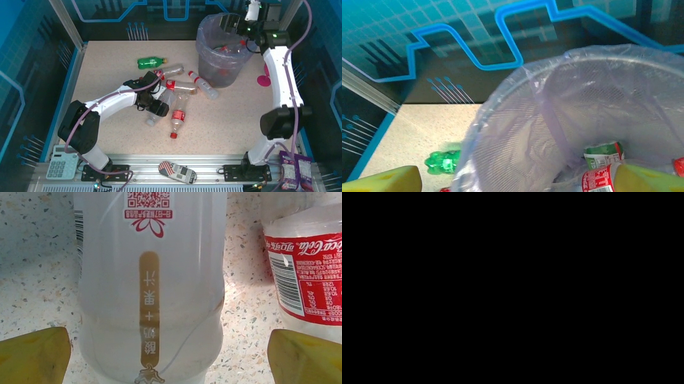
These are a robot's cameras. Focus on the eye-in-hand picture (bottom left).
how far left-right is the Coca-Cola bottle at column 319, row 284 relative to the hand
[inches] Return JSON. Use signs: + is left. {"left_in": -2.7}
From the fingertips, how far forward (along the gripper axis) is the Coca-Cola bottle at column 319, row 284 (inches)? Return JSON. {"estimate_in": 1.0}
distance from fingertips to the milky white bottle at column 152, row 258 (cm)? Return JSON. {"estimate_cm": 3.4}
